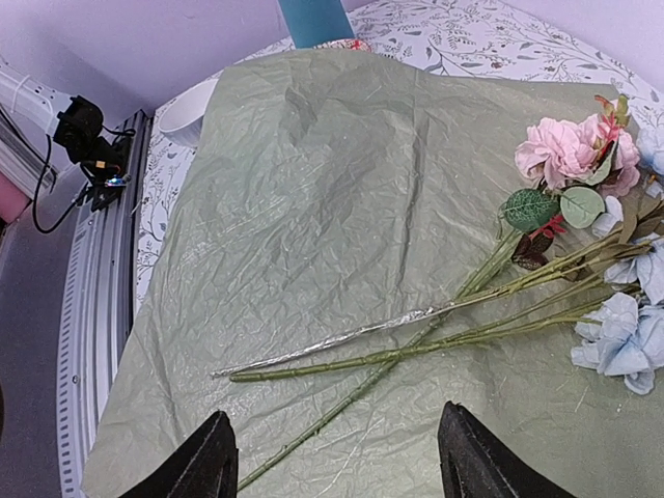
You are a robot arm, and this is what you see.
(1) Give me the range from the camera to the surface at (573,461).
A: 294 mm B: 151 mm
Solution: B
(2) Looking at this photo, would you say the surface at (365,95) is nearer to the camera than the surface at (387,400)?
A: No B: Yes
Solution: A
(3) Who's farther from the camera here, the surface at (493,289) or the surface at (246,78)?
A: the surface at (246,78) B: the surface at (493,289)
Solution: A
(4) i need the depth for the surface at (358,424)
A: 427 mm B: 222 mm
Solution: B
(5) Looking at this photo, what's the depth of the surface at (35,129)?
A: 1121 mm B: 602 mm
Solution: B
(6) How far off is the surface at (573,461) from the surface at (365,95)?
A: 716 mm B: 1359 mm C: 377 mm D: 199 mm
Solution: C
